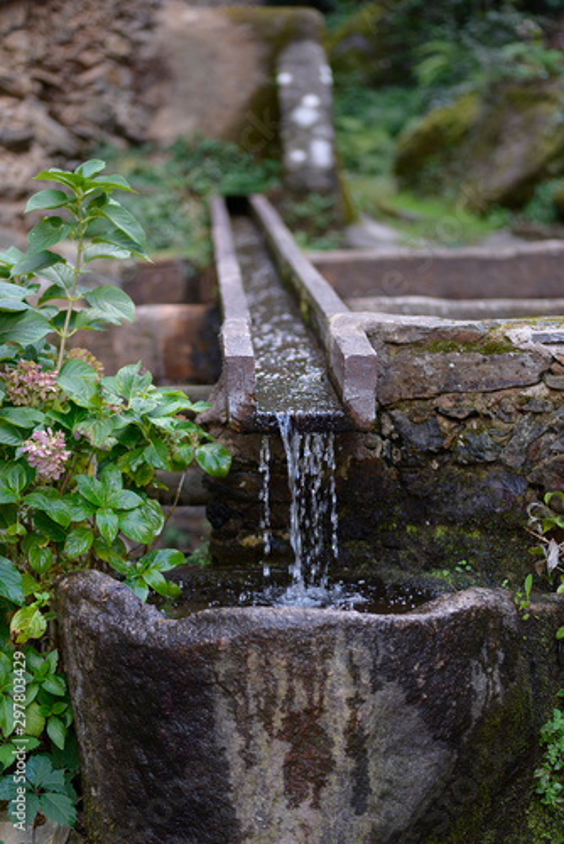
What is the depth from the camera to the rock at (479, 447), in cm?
310.7
